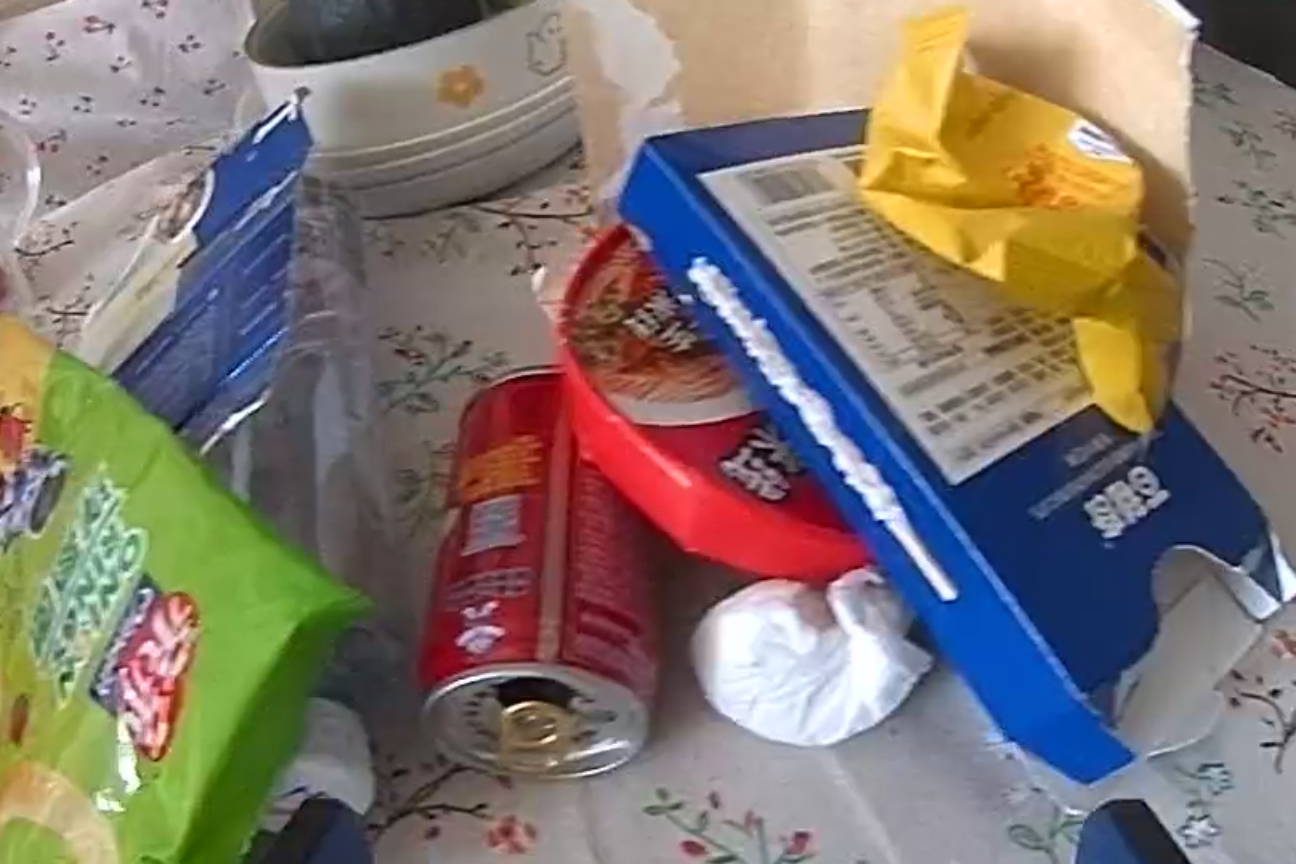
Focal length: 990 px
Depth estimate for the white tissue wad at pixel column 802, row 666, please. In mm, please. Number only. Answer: 202
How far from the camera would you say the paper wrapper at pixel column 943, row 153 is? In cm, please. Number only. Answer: 21
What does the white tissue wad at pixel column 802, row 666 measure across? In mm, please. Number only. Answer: 46
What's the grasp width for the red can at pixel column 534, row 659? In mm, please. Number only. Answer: 46
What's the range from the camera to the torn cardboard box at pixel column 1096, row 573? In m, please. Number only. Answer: 0.19
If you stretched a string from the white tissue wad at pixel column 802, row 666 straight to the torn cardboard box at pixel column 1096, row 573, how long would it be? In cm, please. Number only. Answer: 6
